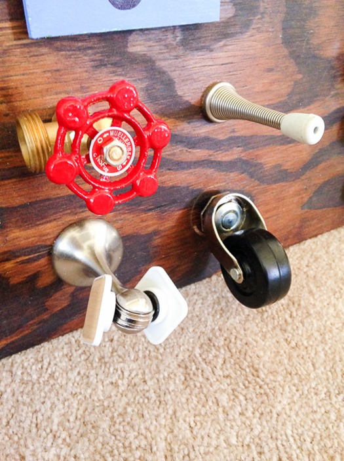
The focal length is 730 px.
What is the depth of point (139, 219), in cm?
38.6
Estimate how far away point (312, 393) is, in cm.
37.0
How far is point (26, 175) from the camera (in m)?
0.340
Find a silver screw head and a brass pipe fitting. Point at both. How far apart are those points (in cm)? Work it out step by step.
Silver screw head: pixel (229, 216), depth ~ 40.3 cm
Brass pipe fitting: pixel (46, 139), depth ~ 31.8 cm
Difference in the image plane ~ 9.2 cm
Depth difference = 40.3 - 31.8 = 8.5 cm
Straight-line distance = sqrt(difference in the image plane**2 + depth difference**2) = sqrt(9.2**2 + 8.5**2) = 12.5 cm
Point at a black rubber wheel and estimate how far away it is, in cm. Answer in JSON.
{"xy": [258, 268], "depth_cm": 37.0}
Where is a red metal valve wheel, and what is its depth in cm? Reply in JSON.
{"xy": [108, 148], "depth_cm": 30.9}
